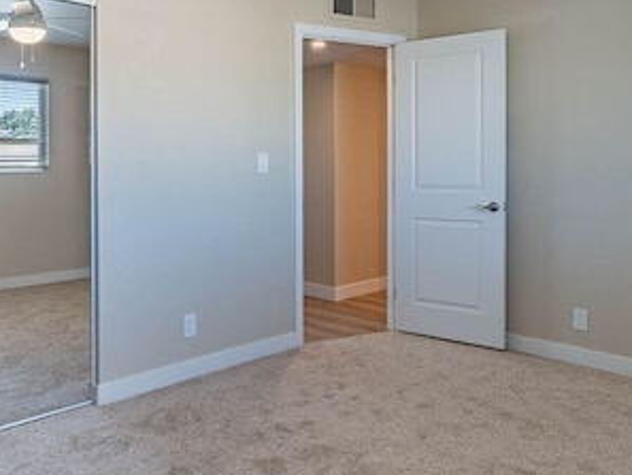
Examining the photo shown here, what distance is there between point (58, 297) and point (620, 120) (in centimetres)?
336

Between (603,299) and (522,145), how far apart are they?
1.09 m

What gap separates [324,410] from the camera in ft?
11.2

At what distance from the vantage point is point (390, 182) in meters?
4.94

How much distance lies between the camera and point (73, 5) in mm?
3198

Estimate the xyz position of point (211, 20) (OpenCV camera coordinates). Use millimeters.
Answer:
(-628, -1305, 3830)

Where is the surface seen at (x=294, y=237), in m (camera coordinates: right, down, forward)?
(-0.15, -0.01, 4.45)

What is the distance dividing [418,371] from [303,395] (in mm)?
810

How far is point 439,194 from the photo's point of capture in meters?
4.70

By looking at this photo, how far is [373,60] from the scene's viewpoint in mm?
6156

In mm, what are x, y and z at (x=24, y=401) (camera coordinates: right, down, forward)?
(-1452, 806, 3306)

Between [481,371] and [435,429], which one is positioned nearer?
[435,429]

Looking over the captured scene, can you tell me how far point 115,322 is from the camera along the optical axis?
3.50 meters

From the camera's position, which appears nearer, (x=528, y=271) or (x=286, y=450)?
(x=286, y=450)

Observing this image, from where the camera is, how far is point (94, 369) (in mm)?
3446

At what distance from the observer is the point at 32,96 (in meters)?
3.17

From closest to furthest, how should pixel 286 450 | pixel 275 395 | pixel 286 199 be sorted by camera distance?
pixel 286 450 < pixel 275 395 < pixel 286 199

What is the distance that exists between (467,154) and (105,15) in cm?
253

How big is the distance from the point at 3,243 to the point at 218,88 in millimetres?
1503

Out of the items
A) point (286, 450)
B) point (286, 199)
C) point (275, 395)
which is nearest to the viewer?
point (286, 450)

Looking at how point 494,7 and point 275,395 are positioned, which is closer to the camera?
point 275,395

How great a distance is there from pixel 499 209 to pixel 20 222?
2.94 metres

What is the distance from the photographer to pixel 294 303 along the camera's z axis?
4.50 meters
